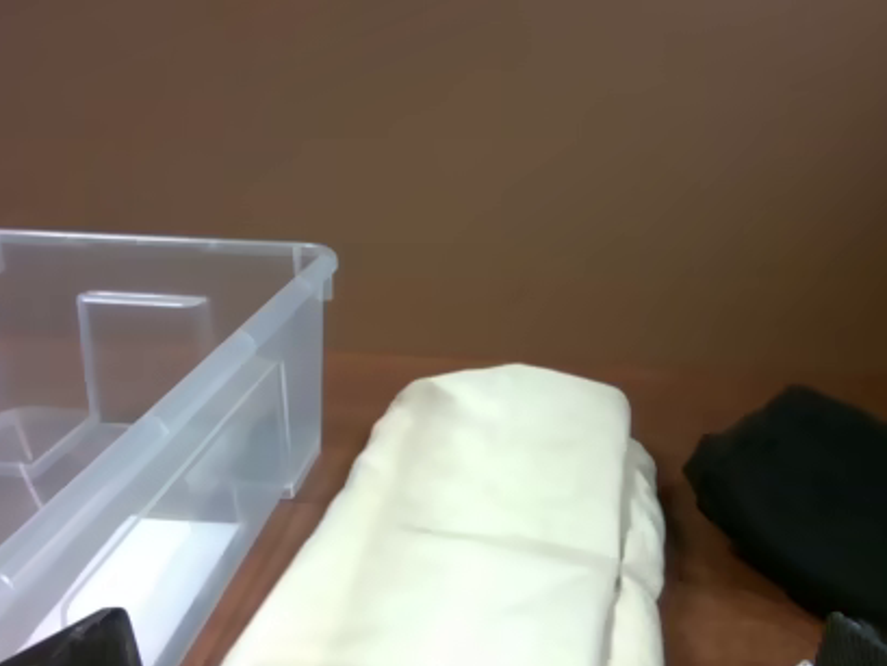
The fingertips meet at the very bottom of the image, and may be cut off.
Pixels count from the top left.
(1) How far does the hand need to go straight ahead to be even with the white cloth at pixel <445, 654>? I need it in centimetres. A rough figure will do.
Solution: Approx. 13 centimetres.
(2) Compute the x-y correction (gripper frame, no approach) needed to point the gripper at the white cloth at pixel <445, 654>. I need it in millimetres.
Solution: You'd move 20 millimetres to the left and 138 millimetres down.
